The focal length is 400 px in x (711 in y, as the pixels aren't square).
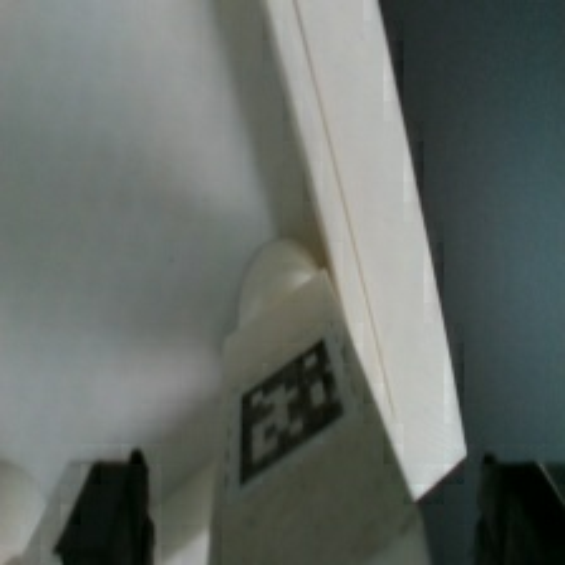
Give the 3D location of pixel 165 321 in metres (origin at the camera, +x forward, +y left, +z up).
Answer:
(0.145, 0.044, -0.009)

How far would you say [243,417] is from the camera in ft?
0.277

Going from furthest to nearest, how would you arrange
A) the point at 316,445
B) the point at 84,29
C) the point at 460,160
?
the point at 460,160, the point at 84,29, the point at 316,445

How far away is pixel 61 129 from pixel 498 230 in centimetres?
15.8

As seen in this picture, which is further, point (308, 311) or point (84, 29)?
point (84, 29)

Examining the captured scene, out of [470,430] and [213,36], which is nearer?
[213,36]

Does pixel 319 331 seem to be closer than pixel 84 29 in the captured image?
Yes

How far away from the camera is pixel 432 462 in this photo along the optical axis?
0.445 feet

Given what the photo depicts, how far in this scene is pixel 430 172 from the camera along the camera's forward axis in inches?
5.81

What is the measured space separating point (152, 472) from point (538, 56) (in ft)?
0.551

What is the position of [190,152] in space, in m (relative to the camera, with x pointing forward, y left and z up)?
(0.136, 0.033, 0.024)

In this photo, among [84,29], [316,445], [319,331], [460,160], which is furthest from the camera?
[460,160]

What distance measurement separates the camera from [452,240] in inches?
6.02

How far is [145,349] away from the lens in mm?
146

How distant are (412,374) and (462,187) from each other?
49 millimetres

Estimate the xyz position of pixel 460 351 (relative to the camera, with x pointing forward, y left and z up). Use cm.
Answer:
(16.1, -7.0, -1.7)

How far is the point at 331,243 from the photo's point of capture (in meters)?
0.119

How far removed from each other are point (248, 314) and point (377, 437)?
7.1cm

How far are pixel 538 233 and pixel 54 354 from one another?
184 millimetres

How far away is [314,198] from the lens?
122mm

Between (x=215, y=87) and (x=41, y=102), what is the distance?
56 mm

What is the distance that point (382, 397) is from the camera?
0.129 metres

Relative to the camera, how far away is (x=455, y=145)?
0.482 ft
